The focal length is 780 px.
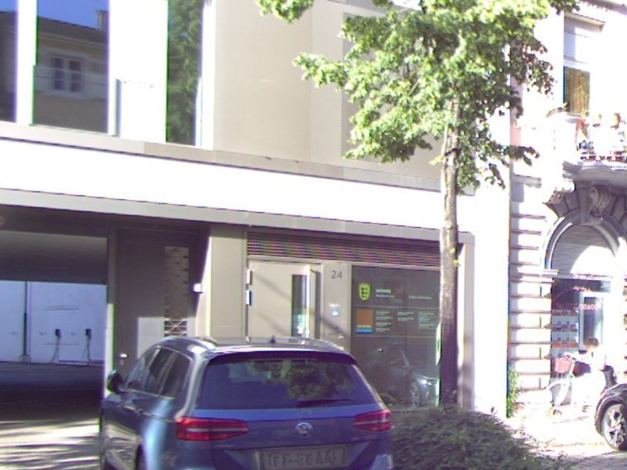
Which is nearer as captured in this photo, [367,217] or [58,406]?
[367,217]

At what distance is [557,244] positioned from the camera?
1462 cm

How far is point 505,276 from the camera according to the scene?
1388 cm

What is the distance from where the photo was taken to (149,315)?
12785 mm

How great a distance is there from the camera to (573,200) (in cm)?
1449

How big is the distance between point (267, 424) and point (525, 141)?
11.2ft

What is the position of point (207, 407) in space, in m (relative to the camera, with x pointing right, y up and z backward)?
(-0.69, -1.11, -5.38)

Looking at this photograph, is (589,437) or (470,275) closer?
(589,437)

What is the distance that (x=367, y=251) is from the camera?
13.1 m

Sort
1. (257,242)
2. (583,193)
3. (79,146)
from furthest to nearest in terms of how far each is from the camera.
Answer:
1. (583,193)
2. (257,242)
3. (79,146)

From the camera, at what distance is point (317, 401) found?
5494mm

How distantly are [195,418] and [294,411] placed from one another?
2.10 feet

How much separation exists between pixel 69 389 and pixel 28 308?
67.1ft

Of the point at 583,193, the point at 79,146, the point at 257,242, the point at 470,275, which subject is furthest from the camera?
the point at 583,193

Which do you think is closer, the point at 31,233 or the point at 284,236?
the point at 284,236

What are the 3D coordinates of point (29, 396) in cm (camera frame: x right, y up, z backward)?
(-537, -307, -1645)

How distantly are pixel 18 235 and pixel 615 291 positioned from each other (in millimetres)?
11014

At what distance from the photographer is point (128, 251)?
12.8 metres

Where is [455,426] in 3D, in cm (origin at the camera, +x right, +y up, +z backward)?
(124, -163, -676)

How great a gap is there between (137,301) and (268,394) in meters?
7.67

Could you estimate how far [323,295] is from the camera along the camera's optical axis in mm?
12714

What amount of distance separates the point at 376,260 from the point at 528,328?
3.22m

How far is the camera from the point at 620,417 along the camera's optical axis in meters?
10.2
